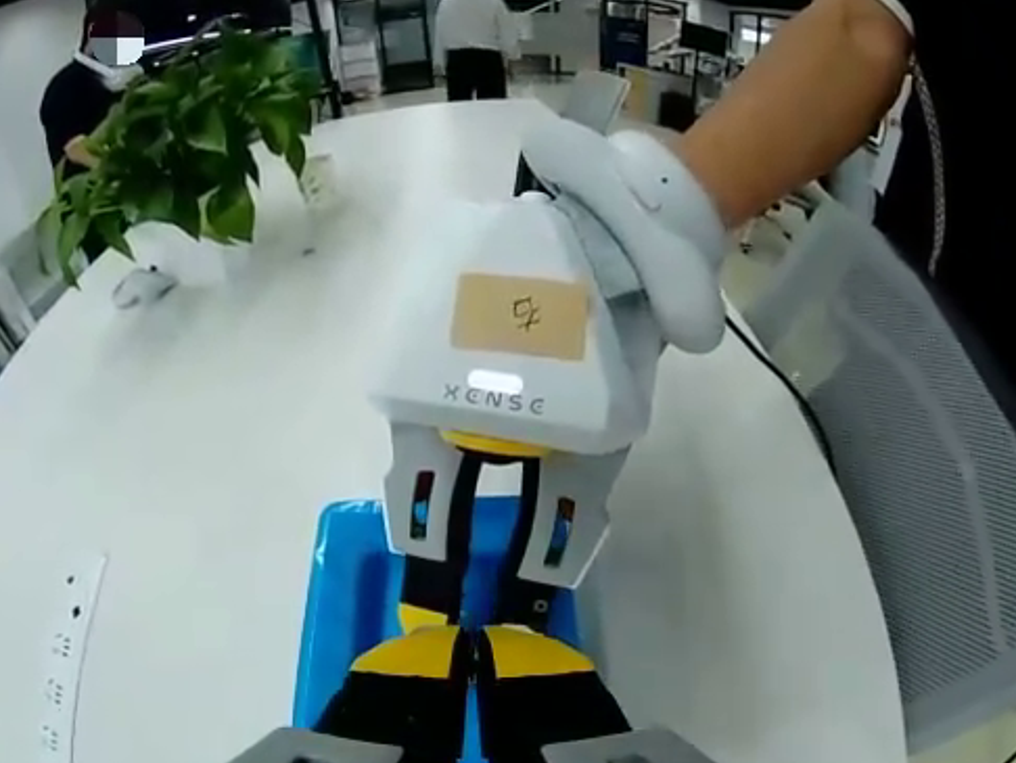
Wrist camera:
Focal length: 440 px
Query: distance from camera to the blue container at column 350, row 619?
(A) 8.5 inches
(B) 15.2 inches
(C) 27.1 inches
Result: (A)
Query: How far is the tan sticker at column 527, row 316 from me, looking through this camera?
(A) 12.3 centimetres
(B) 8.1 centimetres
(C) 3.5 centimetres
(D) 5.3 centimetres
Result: (B)
